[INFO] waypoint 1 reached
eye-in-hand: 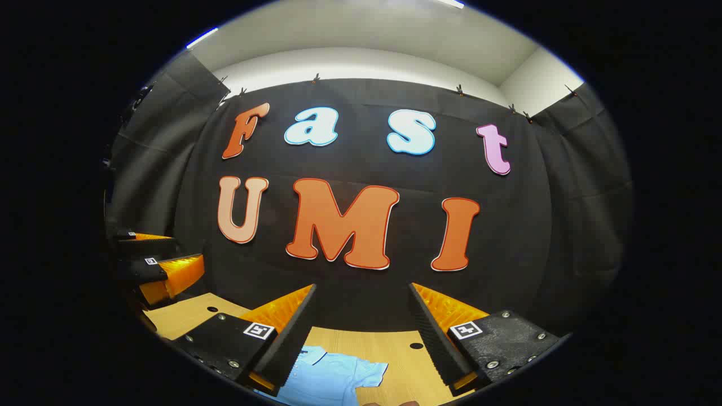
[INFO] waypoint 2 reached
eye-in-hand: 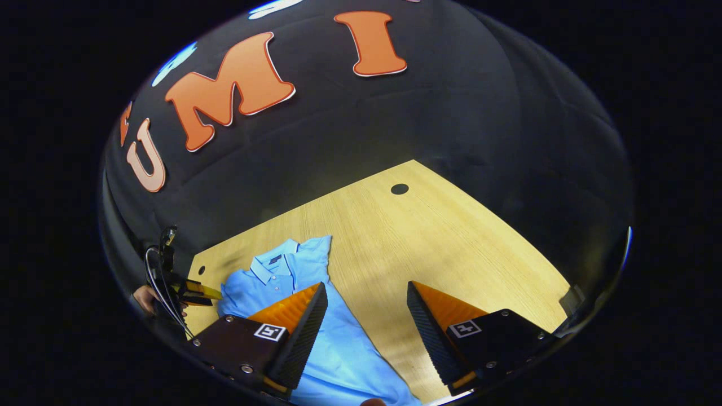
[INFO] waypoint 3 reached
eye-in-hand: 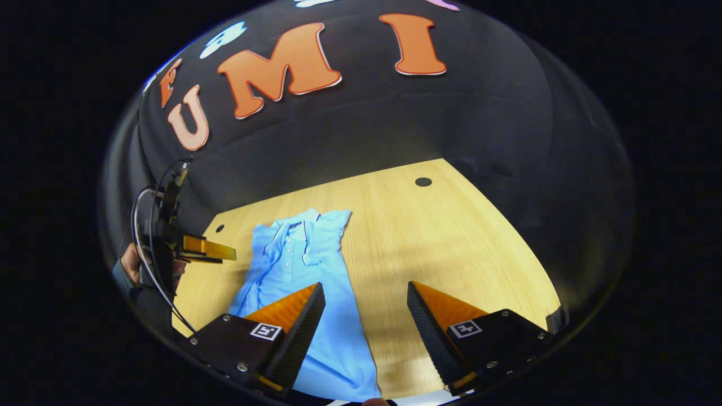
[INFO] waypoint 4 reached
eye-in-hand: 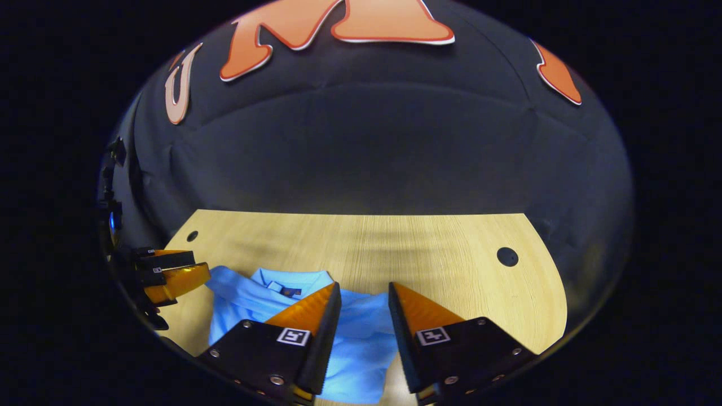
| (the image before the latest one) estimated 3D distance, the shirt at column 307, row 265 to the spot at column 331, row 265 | 5.7 centimeters |
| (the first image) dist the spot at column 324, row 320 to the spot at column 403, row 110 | 100.8 centimeters |
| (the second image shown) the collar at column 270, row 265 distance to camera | 38.8 centimeters |
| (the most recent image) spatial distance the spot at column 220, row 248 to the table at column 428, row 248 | 44.9 centimeters |
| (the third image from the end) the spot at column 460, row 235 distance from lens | 32.9 centimeters |
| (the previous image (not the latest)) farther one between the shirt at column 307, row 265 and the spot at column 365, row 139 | The spot at column 365, row 139 |
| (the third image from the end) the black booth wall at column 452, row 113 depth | 46.0 centimeters |
